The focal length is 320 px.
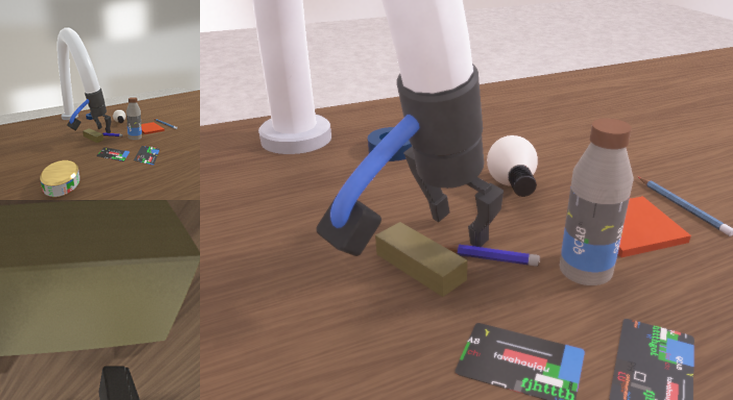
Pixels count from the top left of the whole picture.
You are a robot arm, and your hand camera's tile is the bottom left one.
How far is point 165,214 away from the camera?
0.243ft

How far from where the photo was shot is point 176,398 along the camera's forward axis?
0.194 meters

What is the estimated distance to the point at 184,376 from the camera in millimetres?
168

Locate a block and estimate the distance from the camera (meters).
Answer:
[7,279], 0.058 meters

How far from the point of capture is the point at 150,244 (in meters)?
0.066
